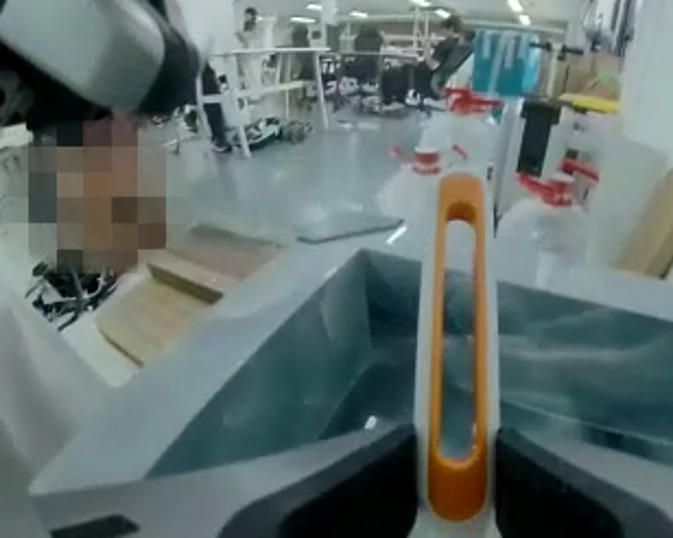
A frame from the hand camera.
Figure out whether pixel (x=455, y=512) or pixel (x=549, y=344) is nearer the camera. -> pixel (x=455, y=512)
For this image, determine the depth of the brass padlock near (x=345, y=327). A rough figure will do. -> I can't see the brass padlock here.
